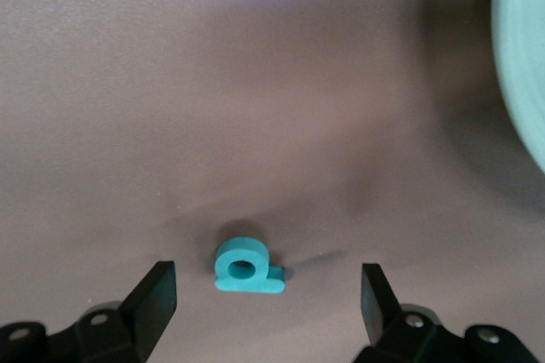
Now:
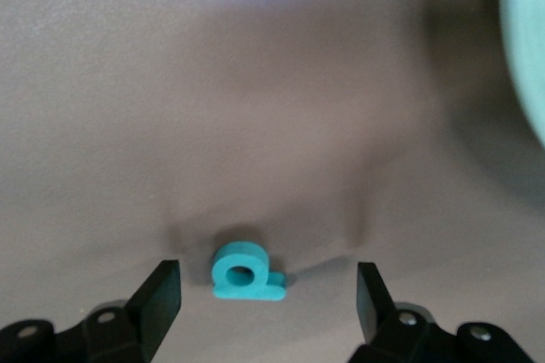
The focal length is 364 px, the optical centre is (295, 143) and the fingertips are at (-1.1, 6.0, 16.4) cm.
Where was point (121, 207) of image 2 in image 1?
[128, 203]
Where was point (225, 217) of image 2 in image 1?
[228, 213]
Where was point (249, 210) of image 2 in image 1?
[251, 206]
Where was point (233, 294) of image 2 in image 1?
[234, 286]
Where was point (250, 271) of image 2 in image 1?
[251, 265]
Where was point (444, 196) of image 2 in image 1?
[436, 195]
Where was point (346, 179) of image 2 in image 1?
[344, 177]
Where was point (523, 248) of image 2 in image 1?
[510, 246]
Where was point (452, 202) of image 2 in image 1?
[444, 201]
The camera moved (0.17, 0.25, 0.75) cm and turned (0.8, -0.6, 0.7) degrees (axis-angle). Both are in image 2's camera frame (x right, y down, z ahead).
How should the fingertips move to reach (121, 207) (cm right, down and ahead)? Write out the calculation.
In image 1: (128, 203)
Lens distortion: small
Without the rotation = (128, 203) rotated by (-0.8, 0.6, -0.7) degrees = (133, 210)
Parallax in x = 133 - 121 = 12 px
Pixels from centre = 133 - 295 = -162 px
Depth = (focal length * move right - pixels from centre * move ahead) / parallax = (364 * 0.17 - (-162) * 0.75) / 12 = (61.88 - (-121.5)) / 12 = 183.38 / 12 = 15.3 cm
Right of the camera = (x - centre x) * depth / focal length = (121 - 295) * 15.3 / 364 = -7.3 cm
Down from the camera = (y - centre y) * depth / focal length = (207 - 143) * 15.3 / 364 = 2.7 cm
Offset = (right, down, depth) - fingertips = (-7.3, 2.7, 15.3) - (-1.1, 6.0, 16.4) = (-6.2, -3.3, -1.1) cm
Between the fingers? no
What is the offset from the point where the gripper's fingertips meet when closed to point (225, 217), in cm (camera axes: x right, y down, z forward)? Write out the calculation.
In image 1: (228, 213)
Lens distortion: small
Without the rotation = (228, 213) rotated by (-0.8, 0.6, -0.7) degrees = (233, 219)
Parallax in x = 233 - 225 = 8 px, too small to triangulate
Depth ≈ 14.9 cm
Right of the camera = (x - centre x) * depth / focal length = (225 - 295) * 14.9 / 364 = -2.9 cm
Down from the camera = (y - centre y) * depth / focal length = (217 - 143) * 14.9 / 364 = 3.0 cm
Offset = (right, down, depth) - fingertips = (-2.9, 3.0, 14.9) - (-1.1, 6.0, 16.4) = (-1.8, -3.0, -1.5) cm
Between the fingers? no
